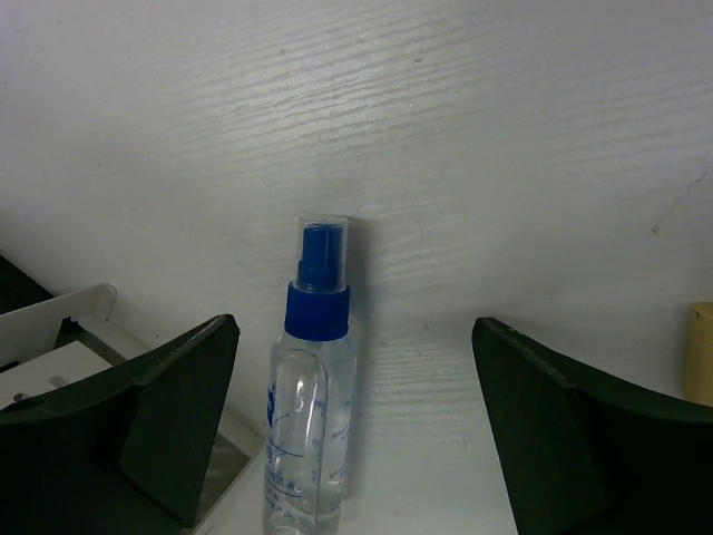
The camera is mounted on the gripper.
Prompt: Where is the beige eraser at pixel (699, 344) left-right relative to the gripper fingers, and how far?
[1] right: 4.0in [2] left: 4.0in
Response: 1

